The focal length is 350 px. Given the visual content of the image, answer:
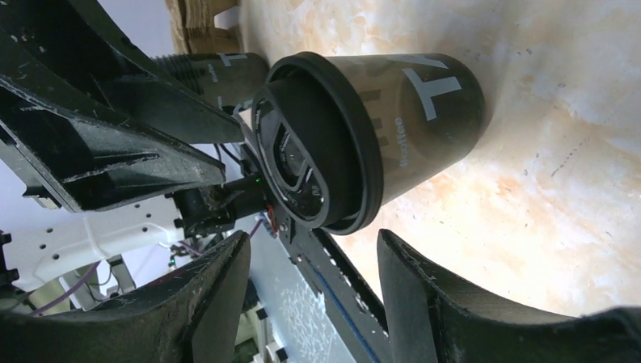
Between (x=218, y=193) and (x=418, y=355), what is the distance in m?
0.476

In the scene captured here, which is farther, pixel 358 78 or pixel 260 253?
pixel 260 253

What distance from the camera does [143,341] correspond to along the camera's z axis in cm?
5.9

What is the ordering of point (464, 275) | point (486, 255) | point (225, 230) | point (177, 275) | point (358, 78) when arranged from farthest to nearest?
1. point (225, 230)
2. point (464, 275)
3. point (486, 255)
4. point (358, 78)
5. point (177, 275)

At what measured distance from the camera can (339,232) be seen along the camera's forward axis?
0.163m

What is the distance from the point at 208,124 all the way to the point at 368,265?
0.230 m

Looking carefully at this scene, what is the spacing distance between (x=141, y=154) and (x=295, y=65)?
0.306ft

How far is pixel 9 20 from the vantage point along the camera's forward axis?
158 millimetres

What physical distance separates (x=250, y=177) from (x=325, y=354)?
316 mm

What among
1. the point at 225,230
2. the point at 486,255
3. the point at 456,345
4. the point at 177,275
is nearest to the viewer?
the point at 456,345

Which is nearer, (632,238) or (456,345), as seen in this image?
(456,345)

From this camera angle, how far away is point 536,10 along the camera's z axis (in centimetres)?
15.6

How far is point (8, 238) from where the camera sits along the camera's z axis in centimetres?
40.4

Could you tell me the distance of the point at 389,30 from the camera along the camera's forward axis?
24.0 centimetres

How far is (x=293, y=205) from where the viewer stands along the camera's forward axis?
0.175 metres

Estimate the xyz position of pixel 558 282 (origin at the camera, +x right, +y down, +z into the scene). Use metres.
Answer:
(0.128, 0.054, 0.185)

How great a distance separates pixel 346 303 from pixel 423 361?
37.9 cm

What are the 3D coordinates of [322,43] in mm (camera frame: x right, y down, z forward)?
(2, -124, 316)

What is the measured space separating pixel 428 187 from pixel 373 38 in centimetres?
11.5

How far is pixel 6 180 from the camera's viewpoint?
2.116 ft

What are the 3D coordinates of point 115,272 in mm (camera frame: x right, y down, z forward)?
(-502, 224, 850)

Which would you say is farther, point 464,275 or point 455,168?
point 464,275

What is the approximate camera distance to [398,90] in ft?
0.495
